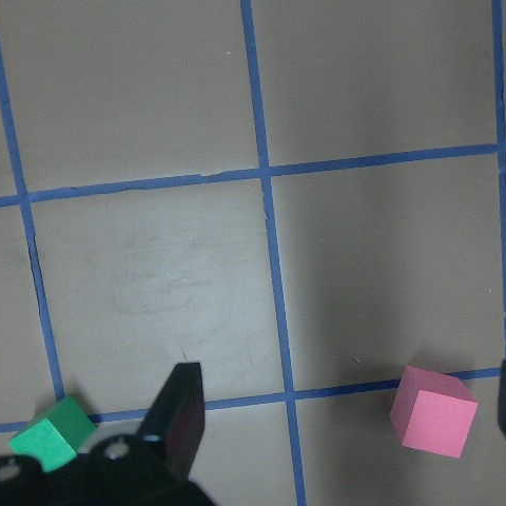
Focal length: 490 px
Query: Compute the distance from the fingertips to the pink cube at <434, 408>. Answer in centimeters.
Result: about 34.9 centimetres
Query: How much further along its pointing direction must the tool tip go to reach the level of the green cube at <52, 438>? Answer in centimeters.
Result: about 27.1 centimetres
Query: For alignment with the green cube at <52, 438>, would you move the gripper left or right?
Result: left
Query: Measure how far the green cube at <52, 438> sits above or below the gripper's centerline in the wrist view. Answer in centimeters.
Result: 20.2 centimetres down
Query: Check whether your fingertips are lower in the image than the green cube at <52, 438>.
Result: no
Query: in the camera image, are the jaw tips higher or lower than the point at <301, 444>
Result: higher
